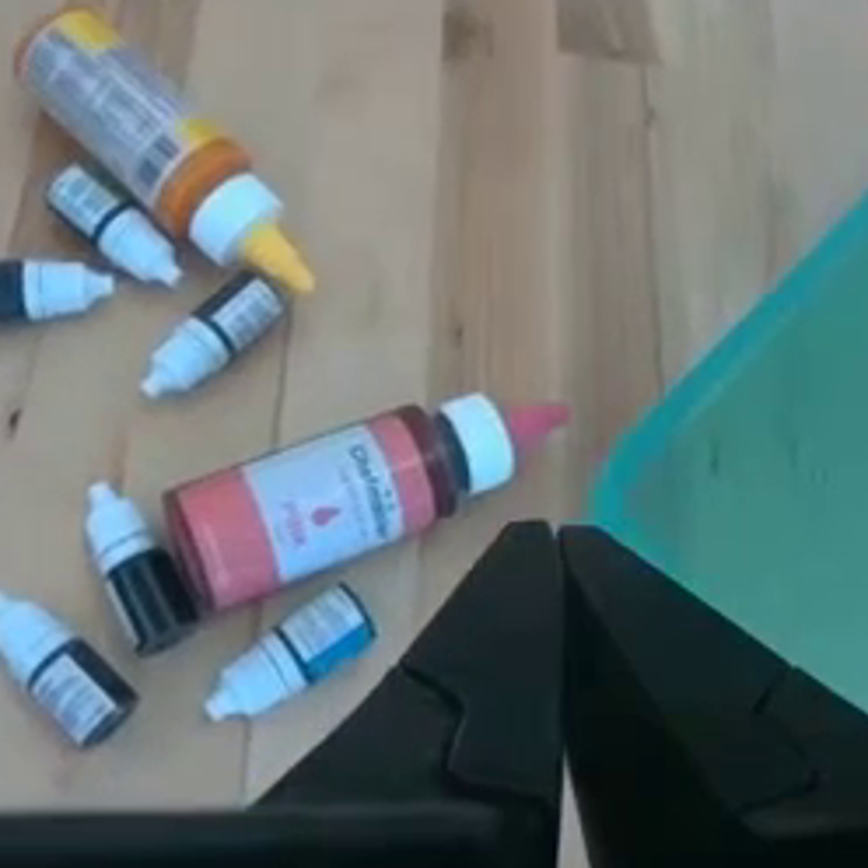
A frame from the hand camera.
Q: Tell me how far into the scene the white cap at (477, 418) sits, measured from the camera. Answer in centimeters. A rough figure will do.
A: 33 cm
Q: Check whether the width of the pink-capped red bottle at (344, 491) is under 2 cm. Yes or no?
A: no
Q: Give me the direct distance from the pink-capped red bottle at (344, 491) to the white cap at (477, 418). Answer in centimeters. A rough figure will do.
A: 5 cm
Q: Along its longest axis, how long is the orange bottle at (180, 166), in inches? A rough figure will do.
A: 5 in
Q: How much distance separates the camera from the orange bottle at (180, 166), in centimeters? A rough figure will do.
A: 34 cm
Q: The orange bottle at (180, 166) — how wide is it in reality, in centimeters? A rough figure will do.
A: 3 cm
